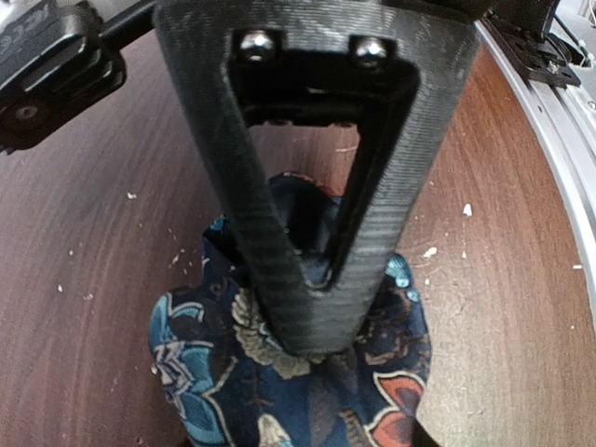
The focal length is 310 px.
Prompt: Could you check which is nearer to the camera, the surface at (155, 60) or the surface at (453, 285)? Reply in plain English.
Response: Between the surface at (155, 60) and the surface at (453, 285), the lens is nearest to the surface at (453, 285).

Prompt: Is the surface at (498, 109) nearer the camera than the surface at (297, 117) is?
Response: Nope

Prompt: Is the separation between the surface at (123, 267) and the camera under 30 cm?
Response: Yep

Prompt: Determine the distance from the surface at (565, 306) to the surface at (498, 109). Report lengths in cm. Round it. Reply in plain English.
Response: The distance of the surface at (565, 306) from the surface at (498, 109) is about 14 cm.

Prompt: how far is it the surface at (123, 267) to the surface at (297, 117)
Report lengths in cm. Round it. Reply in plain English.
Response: The vector from the surface at (123, 267) to the surface at (297, 117) has a length of 12 cm.

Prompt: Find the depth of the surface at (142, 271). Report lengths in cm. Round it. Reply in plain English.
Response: The estimated depth of the surface at (142, 271) from the camera is 14 cm.

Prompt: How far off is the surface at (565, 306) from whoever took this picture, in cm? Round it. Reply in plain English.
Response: The surface at (565, 306) has a depth from the camera of 11 cm.

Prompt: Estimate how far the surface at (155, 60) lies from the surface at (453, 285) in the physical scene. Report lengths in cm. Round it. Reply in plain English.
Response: The surface at (453, 285) and the surface at (155, 60) sit about 30 cm from each other.

